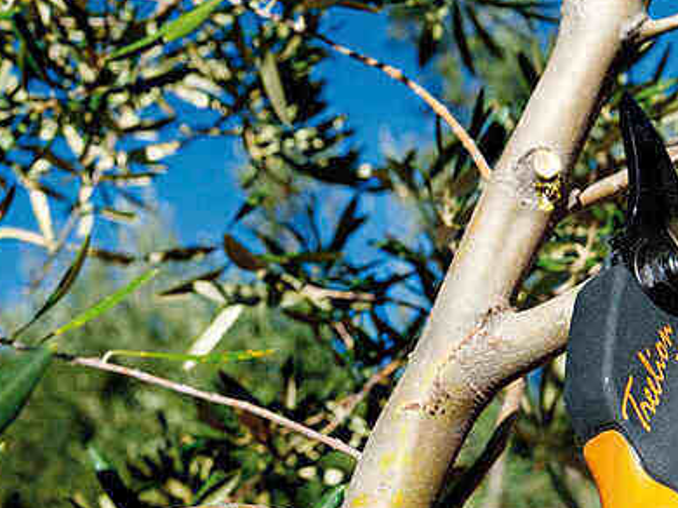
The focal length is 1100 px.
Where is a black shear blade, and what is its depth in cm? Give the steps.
Position in the image: (656, 220)
Edge pixels: (628, 94), (677, 314)
Span in pixels = sqrt((677 - 628)**2 + (314 - 94)**2) = 225 px
Physical span ~ 6.0 cm
Depth = focal length * physical span / span in pixels = 1100 * 6.0 / 225 = 29.3 cm
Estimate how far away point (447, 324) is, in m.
0.305
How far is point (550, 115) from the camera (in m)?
0.315
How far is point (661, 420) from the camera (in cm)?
26.9
